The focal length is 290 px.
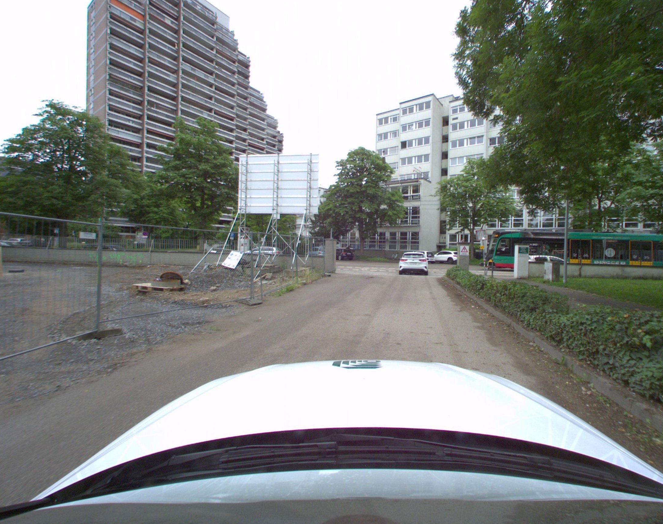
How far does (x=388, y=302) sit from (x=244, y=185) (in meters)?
13.2

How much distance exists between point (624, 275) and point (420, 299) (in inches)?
520

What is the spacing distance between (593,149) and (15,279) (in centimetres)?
1919

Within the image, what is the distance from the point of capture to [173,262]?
19727 millimetres

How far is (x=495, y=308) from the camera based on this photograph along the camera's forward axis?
6.59 meters

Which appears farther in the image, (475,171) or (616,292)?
(616,292)

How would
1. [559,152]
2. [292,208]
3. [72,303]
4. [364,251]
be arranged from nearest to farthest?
[559,152] → [72,303] → [292,208] → [364,251]

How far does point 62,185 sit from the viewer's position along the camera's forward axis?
25.7m

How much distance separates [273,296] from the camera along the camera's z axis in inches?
369

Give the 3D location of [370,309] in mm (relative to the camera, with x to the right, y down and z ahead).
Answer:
(1013, 1178, 7385)

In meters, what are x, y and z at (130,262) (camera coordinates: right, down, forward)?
(-13.09, -0.01, 20.44)

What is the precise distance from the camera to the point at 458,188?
104ft

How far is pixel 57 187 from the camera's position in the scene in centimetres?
2392

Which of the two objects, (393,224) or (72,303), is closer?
(72,303)

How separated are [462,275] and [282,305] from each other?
25.4 ft

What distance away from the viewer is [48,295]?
9516mm

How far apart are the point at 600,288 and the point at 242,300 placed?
1217cm

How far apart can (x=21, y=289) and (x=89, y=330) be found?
7834 millimetres

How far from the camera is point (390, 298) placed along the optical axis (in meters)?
8.93

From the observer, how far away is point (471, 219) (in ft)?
121

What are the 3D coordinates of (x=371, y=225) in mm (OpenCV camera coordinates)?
(5176, -4495, 36694)

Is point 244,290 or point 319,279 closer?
point 244,290

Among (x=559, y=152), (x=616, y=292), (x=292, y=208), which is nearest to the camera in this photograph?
(x=559, y=152)
